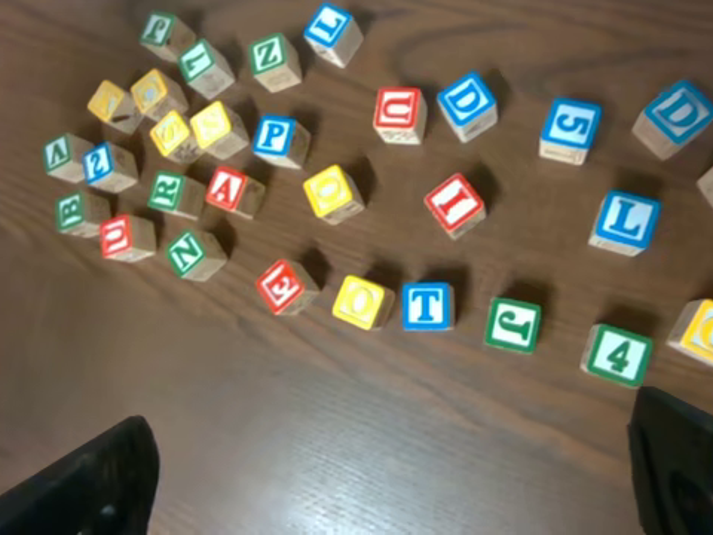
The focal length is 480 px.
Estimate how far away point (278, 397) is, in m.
0.369
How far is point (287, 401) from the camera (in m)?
0.366
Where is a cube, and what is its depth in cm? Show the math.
Position in the image: (568, 134)
Edges: (562, 160), (577, 100)
Apparent size = √((577 − 562)² + (160 − 100)²) = 62 px
True size ≈ 3.8 cm
Distance from the camera = focal length × true size / apparent size = 480 × 3.8 / 62 = 29.4 cm
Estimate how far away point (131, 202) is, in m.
0.433
